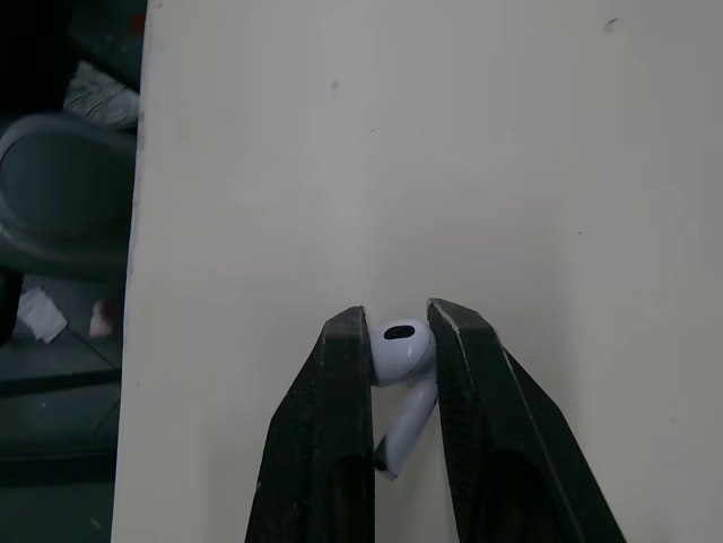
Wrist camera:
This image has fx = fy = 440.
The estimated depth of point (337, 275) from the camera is 11.2 cm.
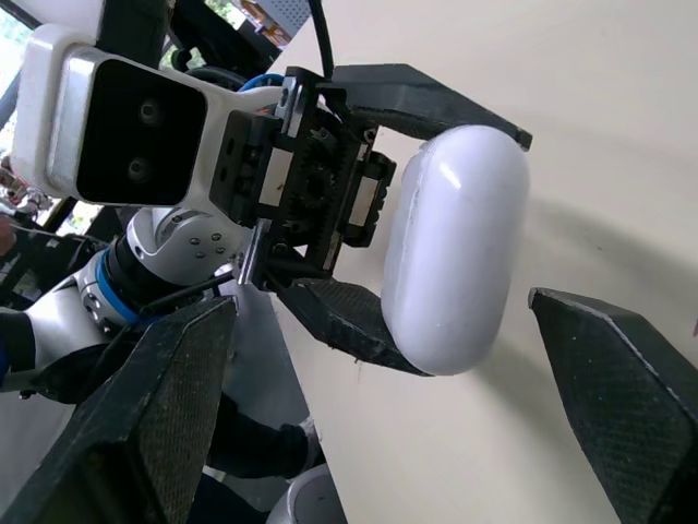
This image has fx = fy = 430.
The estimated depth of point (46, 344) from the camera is 27.5 cm.
